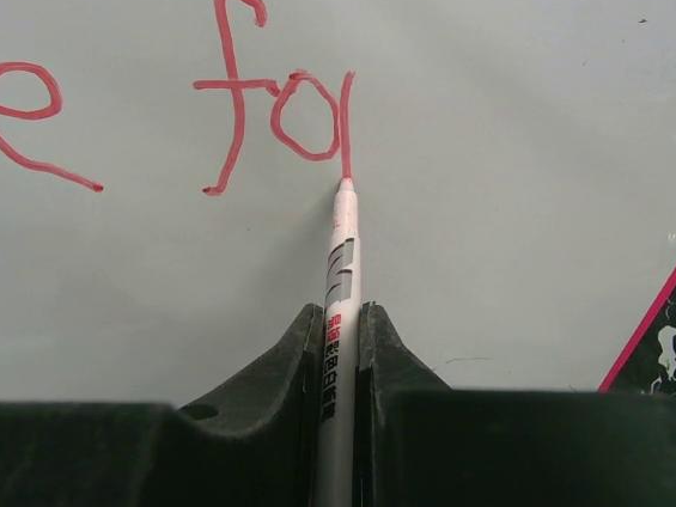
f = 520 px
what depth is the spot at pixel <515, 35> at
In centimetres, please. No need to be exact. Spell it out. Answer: Fifteen centimetres.
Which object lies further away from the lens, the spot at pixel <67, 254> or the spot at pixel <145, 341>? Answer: The spot at pixel <145, 341>.
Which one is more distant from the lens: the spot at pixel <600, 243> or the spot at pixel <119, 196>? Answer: The spot at pixel <600, 243>.
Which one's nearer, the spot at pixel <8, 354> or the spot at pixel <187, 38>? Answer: The spot at pixel <187, 38>.
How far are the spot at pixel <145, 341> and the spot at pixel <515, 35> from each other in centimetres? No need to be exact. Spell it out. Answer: Nineteen centimetres.
